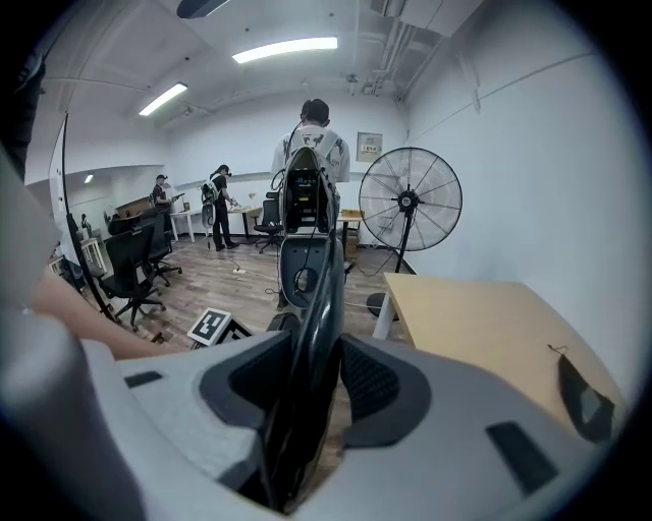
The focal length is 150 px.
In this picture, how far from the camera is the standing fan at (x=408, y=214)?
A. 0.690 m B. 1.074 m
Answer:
B.
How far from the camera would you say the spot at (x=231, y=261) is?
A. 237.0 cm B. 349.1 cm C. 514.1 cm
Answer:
A.
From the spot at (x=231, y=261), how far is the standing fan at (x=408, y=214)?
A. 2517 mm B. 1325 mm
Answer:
A.
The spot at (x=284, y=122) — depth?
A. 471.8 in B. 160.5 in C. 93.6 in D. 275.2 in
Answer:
C.
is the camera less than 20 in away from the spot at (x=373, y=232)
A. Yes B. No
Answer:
B.
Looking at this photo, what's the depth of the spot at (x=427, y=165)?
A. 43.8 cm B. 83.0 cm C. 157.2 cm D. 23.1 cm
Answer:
B.
